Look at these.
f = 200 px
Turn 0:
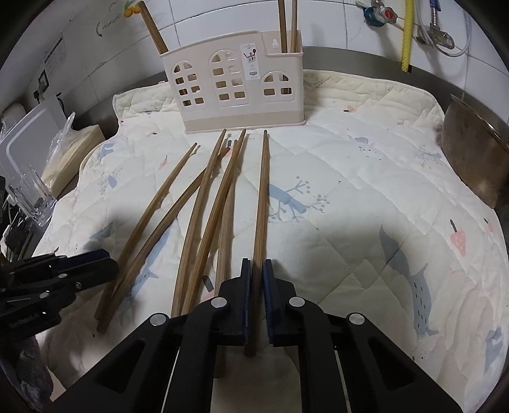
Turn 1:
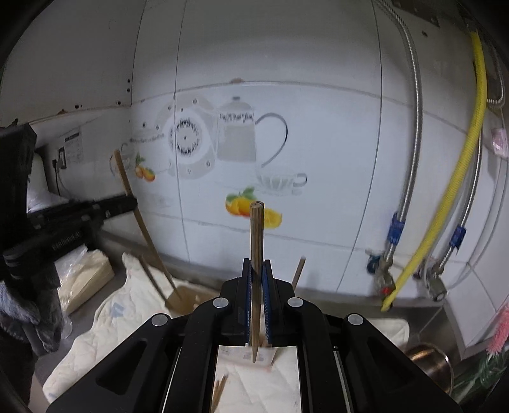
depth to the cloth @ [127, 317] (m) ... 0.358
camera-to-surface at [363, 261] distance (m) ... 0.307
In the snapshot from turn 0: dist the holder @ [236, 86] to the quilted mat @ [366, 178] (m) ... 0.193
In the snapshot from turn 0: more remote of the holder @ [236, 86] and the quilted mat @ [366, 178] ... holder
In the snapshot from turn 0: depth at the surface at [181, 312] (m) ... 0.108
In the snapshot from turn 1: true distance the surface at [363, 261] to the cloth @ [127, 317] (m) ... 0.536
